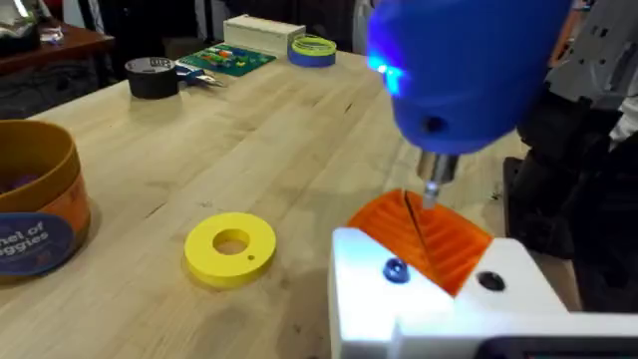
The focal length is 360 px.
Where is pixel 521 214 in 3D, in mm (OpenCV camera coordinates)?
(249, 38, 439)

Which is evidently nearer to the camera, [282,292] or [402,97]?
[402,97]

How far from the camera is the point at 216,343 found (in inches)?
11.59

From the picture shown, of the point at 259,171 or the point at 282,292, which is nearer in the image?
the point at 282,292

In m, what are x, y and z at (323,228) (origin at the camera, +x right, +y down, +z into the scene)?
(0.008, 0.052, 0.414)

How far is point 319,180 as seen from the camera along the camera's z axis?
48.8 cm

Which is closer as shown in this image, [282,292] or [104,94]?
[282,292]

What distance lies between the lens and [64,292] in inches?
12.64

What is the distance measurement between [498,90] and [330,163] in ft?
1.461

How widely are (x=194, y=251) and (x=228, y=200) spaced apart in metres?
0.101

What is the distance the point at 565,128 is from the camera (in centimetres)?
36.3

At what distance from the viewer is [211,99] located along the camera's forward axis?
2.227 ft

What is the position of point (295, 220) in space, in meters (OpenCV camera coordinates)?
(-0.024, 0.044, 0.422)

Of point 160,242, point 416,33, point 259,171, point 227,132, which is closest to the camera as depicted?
point 416,33

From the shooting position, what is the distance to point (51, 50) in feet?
3.746

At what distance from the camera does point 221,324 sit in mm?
309

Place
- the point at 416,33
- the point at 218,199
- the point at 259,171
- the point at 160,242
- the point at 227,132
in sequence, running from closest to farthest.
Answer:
the point at 416,33, the point at 160,242, the point at 218,199, the point at 259,171, the point at 227,132

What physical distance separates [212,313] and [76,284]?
0.426ft

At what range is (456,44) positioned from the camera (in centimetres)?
7.9

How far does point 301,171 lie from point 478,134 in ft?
1.375

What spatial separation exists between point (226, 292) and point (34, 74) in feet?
12.094

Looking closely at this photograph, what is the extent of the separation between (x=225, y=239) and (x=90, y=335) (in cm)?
14.0

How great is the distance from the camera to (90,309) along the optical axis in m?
0.310
